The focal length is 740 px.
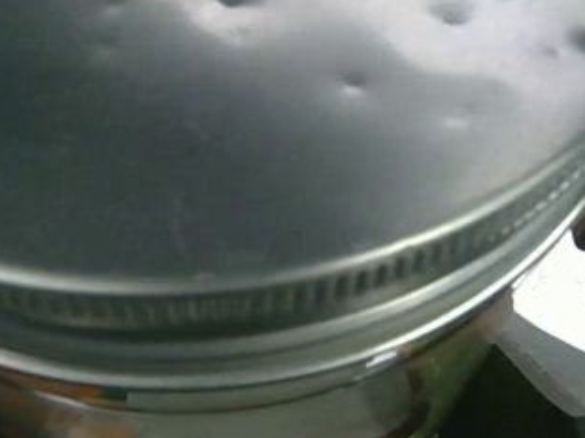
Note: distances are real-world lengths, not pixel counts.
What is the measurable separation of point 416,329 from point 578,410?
0.111 ft

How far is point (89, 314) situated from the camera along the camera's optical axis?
0.05 m

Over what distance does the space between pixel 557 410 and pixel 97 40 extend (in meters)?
0.06

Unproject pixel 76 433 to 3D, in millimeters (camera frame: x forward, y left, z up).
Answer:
(71, 21, -21)

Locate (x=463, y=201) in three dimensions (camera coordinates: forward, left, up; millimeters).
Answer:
(51, -12, 1)

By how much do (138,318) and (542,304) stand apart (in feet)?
0.41

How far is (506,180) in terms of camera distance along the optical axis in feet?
0.17

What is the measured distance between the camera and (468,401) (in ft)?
0.38

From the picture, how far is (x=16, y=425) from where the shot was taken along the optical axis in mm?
77

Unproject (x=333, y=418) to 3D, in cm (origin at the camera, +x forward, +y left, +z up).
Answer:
(7.1, -0.4, -1.9)

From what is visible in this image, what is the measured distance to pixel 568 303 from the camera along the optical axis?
159mm

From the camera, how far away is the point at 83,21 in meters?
0.06

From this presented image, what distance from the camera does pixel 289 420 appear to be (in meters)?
0.07

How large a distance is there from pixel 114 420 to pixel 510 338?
6.3 cm

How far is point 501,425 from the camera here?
0.10 metres

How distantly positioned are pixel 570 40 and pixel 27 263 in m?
0.04

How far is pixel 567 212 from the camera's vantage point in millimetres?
63

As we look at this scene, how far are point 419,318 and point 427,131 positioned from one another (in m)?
0.01
